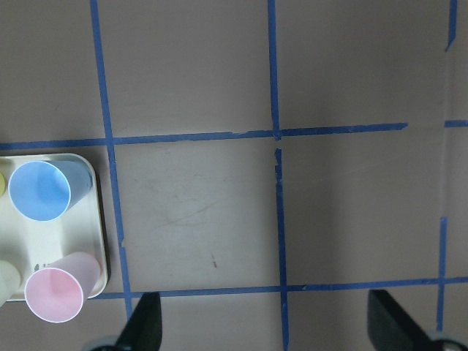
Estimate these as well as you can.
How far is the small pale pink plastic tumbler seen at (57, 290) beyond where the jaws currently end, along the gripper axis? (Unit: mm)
I'd say 299 millimetres.

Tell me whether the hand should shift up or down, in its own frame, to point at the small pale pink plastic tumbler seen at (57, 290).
It's down in the gripper's frame.

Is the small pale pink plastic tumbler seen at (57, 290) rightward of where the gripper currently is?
no

